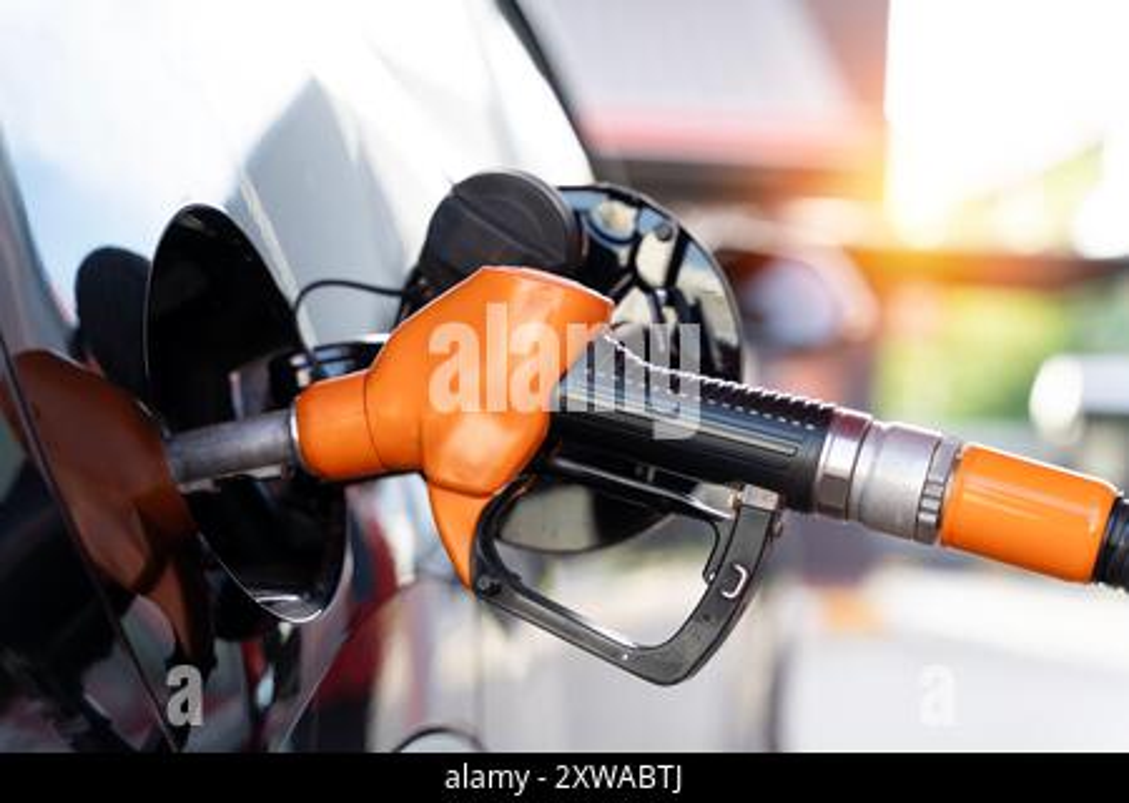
For this image, determine the depth of the orange fuel nozzle at (455, 395). Round it. Tell me briefly. Answer: Approximately 0.92 m.
how long the fuel tank opening at (227, 382) in real life
Round it. Tell me briefly. Answer: Roughly 0.20 m at its longest.
How wide is the hose connector at (884, 475) where the fingers would close on it? Round it. Tell me briefly. Answer: Just about 0.04 m.
